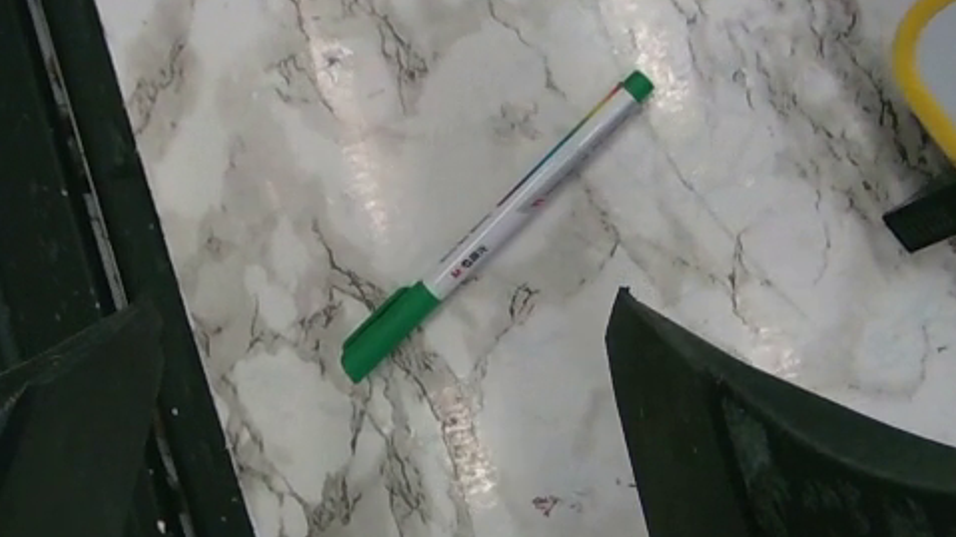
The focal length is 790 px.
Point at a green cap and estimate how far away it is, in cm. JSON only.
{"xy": [412, 304], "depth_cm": 26.9}
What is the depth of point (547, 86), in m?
0.267
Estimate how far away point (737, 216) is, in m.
0.251
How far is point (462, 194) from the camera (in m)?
0.274
